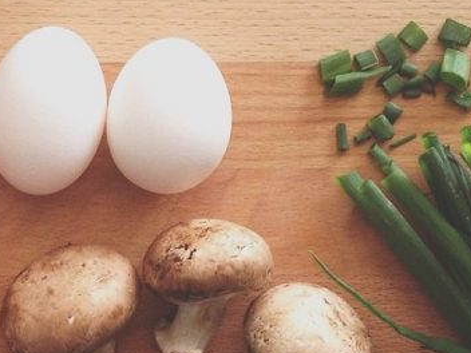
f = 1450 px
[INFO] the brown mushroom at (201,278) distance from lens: 19.1 in
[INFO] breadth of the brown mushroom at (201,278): 2.0 in
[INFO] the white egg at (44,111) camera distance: 19.1 in
